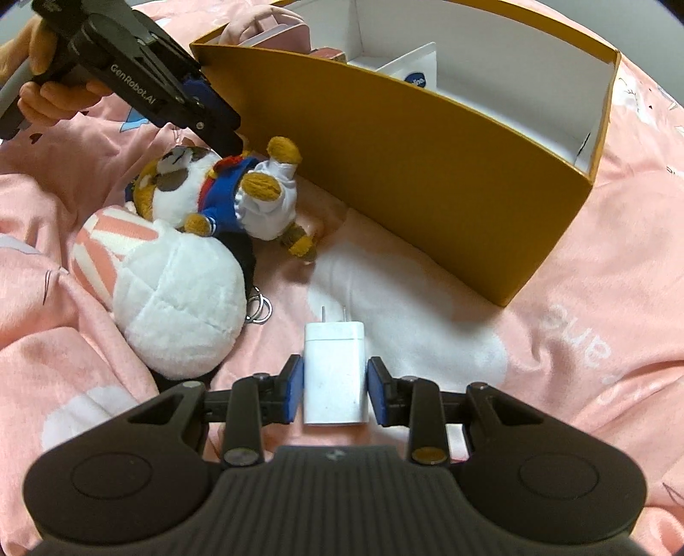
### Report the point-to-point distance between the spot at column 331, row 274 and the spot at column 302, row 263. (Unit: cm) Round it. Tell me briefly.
Roughly 2 cm in a straight line.

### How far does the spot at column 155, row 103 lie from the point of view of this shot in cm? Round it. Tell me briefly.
Looks like 13 cm.

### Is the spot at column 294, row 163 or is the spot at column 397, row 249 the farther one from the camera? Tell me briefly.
The spot at column 397, row 249, it's more distant.

